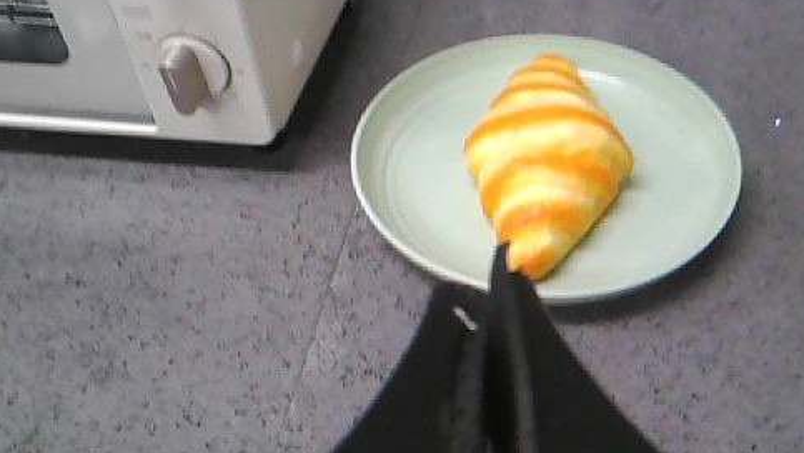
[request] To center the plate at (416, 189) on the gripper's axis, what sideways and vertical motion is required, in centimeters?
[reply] Left: 3.3 cm and down: 11.4 cm
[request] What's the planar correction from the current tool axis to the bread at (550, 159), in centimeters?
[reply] Right: 3.3 cm and down: 8.2 cm
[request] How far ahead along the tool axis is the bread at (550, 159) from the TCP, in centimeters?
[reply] 25.7 cm
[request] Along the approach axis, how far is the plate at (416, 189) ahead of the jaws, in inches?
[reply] 11.5 in
